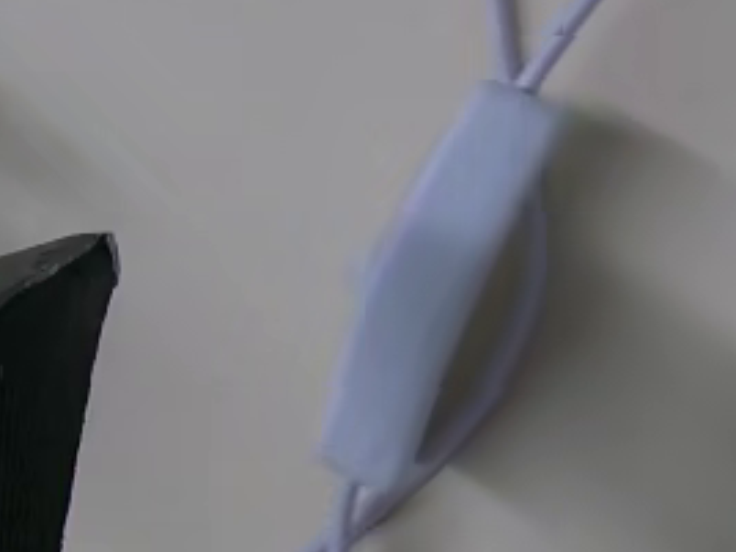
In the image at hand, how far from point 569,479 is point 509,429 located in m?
0.01

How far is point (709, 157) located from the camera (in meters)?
0.15

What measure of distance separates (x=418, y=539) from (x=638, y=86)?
7.6cm

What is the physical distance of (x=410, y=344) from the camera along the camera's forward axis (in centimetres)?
14.9

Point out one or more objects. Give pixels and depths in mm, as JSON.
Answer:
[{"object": "switch", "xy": [429, 284], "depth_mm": 148}]

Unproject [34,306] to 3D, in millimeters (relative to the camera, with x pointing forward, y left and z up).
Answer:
(82, 25, -2)

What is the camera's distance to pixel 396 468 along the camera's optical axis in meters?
0.15

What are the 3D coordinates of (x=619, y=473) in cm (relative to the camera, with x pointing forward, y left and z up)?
(15.5, -3.5, -2.7)

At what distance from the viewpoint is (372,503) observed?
173 mm

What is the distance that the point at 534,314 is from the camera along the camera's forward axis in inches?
6.42

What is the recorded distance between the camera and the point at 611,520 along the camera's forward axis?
15.5cm

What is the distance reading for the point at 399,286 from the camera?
149 millimetres

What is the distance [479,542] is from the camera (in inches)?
6.49
